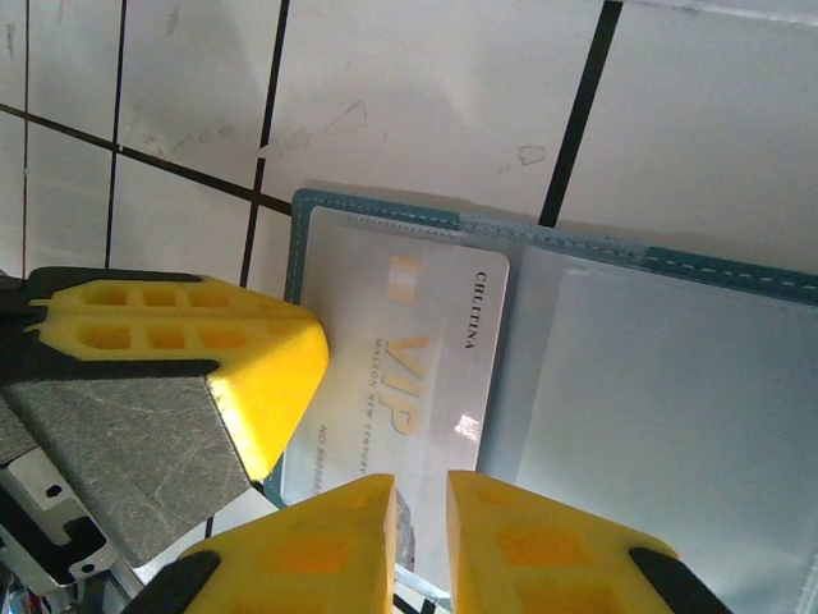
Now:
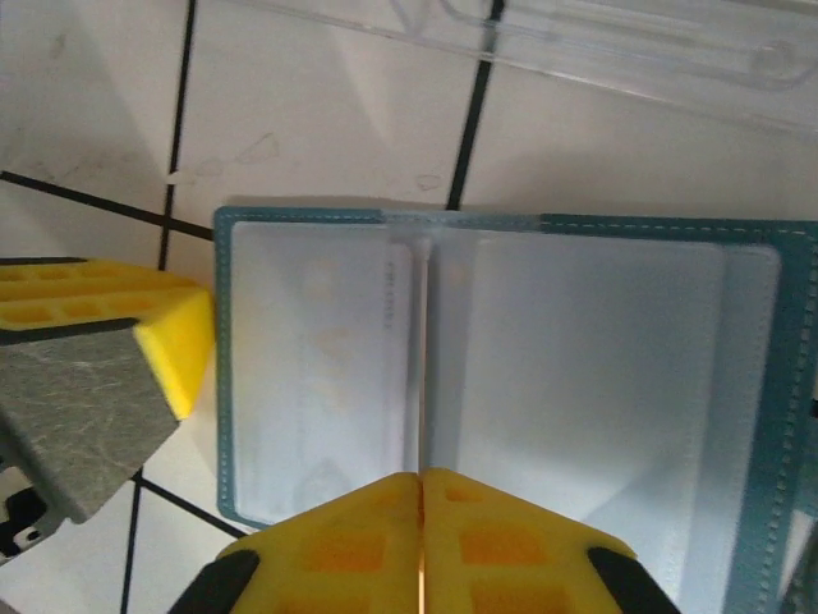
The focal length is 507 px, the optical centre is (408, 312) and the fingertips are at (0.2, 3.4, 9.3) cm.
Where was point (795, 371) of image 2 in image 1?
out of view
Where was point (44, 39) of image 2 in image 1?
[161, 16]
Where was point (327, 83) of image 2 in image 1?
[423, 41]
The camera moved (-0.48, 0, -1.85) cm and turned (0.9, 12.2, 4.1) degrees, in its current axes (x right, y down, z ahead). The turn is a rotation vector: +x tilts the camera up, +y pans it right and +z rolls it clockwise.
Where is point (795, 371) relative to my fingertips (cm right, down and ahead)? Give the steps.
Match in image 1: out of view, so can't triangulate
Estimated depth ≈ 10.6 cm
Right of the camera = (x - centre x) · depth / focal length = (795 - 408) · 10.6 / 507 = 8.1 cm
Down from the camera = (y - centre y) · depth / focal length = (371 - 312) · 10.6 / 507 = 1.2 cm
From the fingertips = (right, down, depth) - fingertips = (8.1, 1.2, 10.6) - (0.2, 3.4, 9.3) = (7.9, -2.2, 1.3) cm
Is that point where the fingertips would close? no
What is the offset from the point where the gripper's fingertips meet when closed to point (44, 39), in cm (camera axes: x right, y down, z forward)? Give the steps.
Match in image 1: (161, 16)
Lens distortion: small
With the camera's turn undone = (161, 16) rotated by (-0.9, -12.2, -4.1) degrees = (-12, 9)
Disparity in x = -12 - 44 = -56 px
Pixels from centre = -12 - 408 = -420 px
Depth = (focal length · move right - pixels from centre · move ahead) / disparity = (507 · (-0.48) - (-420) · (-1.85)) / (-56) = (-243.36 - 777) / (-56) = -1020.36 / (-56) = 18.2 cm
Right of the camera ≈ -13.3 cm
Down from the camera ≈ -9.9 cm
From the fingertips = (right, down, depth) - fingertips = (-13.3, -9.9, 18.2) - (0.2, 3.4, 9.3) = (-13.5, -13.3, 8.9) cm
Is that point where the fingertips would close? no
